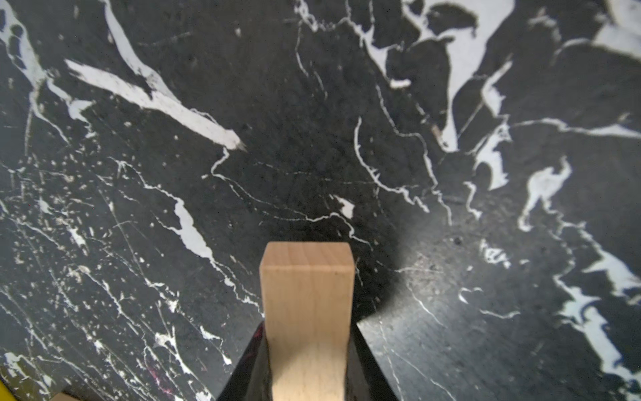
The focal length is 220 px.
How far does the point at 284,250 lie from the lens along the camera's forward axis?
0.246 feet

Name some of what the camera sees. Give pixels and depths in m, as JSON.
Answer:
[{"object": "tan stub", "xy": [306, 312], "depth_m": 0.073}]

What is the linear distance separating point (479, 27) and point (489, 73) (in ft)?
0.042

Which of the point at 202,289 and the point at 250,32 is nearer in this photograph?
the point at 250,32

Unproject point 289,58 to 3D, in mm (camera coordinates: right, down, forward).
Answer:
(-7, -47, 78)

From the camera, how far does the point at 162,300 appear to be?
0.119 meters

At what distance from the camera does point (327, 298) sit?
7.1 cm

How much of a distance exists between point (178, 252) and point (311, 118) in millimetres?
86

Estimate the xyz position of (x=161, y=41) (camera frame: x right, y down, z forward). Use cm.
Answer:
(-5.6, -5.7, 8.4)

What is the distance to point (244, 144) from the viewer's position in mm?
89

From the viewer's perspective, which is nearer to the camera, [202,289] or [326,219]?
[326,219]

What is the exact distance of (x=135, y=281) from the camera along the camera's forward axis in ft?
0.389

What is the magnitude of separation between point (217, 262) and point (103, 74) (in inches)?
3.41

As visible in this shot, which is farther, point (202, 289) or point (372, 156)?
point (202, 289)

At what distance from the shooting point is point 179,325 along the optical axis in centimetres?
12.1

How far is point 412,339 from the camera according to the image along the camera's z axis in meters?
0.098

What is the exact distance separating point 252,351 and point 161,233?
0.233ft

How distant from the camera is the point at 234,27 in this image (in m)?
0.079
